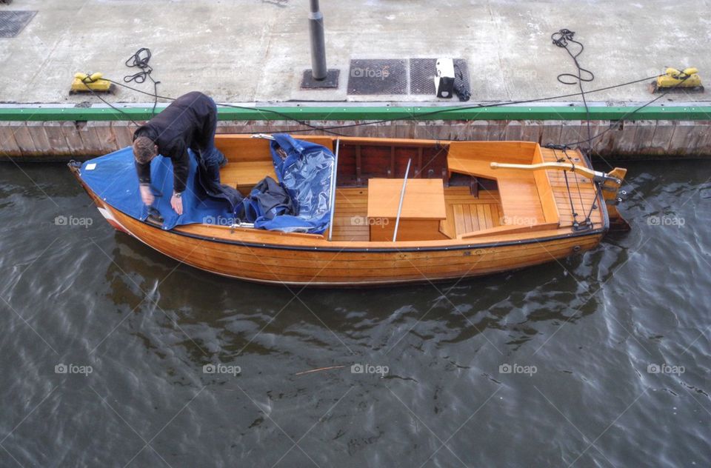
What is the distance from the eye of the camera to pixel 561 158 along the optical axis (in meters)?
10.1

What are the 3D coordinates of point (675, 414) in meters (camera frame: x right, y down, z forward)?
(4.33, 2.44, 8.20)

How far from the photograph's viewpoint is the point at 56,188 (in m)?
11.7

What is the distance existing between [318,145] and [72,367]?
510cm

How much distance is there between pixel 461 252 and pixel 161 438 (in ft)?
16.3

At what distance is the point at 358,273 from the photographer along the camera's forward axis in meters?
9.38

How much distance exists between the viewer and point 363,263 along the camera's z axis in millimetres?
9172

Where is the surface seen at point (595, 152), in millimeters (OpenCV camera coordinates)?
(4685, -1595, 11812)

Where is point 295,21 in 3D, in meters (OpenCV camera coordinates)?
(-1.38, -4.88, 13.88)

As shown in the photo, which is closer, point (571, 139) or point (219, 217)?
point (219, 217)

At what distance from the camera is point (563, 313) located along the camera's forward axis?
31.1 feet

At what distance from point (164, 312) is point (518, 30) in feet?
31.2

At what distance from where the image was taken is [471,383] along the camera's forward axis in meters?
8.63

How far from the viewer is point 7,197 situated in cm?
1149

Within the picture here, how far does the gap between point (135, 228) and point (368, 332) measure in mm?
4063

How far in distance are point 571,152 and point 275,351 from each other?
5948 millimetres

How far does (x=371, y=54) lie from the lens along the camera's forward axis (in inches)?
505

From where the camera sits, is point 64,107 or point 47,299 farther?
point 64,107

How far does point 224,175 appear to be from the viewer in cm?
1045

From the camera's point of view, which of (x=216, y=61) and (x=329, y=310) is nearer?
(x=329, y=310)

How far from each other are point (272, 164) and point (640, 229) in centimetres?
655
